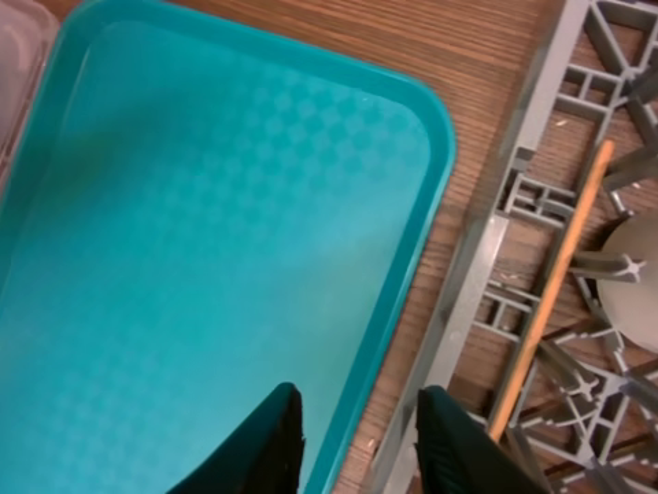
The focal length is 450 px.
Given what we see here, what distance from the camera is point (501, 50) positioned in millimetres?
275

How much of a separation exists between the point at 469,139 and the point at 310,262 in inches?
5.12

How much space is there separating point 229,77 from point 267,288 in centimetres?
15.1

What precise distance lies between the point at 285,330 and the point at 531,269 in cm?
16.2

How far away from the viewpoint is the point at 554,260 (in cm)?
24.1

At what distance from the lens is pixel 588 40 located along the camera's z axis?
0.261m

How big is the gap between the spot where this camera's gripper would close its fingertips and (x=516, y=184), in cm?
13.5

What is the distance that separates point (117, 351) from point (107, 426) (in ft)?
0.177

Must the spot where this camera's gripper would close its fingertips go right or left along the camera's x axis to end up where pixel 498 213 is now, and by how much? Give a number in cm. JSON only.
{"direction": "right", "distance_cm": 6.3}

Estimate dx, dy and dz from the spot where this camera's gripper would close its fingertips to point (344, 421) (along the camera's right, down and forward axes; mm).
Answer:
(4, 76, 186)

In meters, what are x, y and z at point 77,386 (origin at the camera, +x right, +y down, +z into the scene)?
(-0.184, 0.102, 0.337)

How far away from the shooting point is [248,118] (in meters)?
0.312

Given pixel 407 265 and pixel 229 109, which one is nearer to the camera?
pixel 407 265

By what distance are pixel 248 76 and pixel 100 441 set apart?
11.10 inches

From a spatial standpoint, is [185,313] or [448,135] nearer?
[448,135]

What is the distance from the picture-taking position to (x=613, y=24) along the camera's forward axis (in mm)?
257

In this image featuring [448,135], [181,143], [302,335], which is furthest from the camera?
[181,143]

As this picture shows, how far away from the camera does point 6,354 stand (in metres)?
0.353

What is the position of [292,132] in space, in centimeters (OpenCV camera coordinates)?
(-2.4, -7.8, 30.4)

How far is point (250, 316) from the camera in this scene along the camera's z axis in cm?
30.6

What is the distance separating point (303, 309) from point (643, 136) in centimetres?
23.2

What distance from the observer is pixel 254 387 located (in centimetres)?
30.4

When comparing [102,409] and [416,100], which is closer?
[416,100]

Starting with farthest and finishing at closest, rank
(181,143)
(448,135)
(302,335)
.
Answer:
1. (181,143)
2. (302,335)
3. (448,135)

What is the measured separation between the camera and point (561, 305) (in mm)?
260

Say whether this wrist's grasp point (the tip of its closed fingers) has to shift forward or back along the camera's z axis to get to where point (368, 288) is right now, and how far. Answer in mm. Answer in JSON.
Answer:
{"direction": "forward", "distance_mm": 193}

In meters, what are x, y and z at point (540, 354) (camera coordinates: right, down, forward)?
(0.113, 0.057, 0.230)
